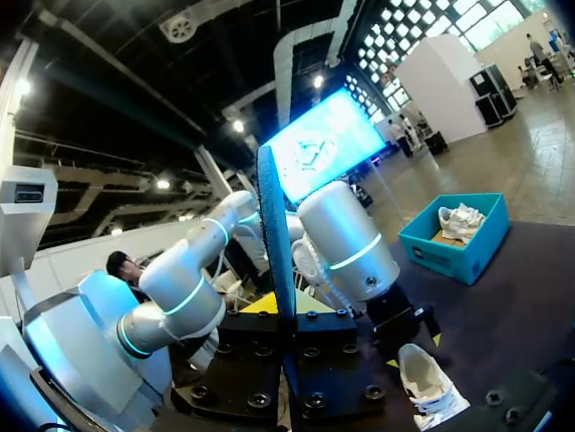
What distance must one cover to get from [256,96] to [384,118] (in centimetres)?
441.7

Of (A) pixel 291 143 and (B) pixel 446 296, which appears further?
(A) pixel 291 143

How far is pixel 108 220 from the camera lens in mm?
4454

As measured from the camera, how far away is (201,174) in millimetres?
6680

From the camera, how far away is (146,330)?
0.339 meters

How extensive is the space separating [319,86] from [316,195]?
759.6 centimetres

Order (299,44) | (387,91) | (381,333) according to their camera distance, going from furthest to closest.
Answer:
(387,91)
(299,44)
(381,333)

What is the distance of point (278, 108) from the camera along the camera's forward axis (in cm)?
623.1

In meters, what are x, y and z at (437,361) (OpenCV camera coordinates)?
(0.356, 0.350, 0.318)

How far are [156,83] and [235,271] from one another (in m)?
4.556

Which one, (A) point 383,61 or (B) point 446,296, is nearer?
(B) point 446,296

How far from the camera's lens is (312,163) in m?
1.840

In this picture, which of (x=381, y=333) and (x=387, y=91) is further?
(x=387, y=91)

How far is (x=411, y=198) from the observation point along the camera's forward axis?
3.323m

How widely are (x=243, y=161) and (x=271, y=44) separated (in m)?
4.070

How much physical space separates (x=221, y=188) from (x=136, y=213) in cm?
283.4

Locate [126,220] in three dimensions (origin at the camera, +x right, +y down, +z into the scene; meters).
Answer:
(-4.725, 0.152, 4.910)

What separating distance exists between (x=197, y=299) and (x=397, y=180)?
5.472 metres

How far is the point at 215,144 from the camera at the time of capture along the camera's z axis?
20.553 ft

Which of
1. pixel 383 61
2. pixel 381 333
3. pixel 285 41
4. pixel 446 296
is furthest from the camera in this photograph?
pixel 383 61

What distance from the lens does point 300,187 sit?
1.943m

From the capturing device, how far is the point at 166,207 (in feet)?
19.615

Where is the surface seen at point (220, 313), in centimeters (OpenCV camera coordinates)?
(-14.3, 20.8, 39.9)
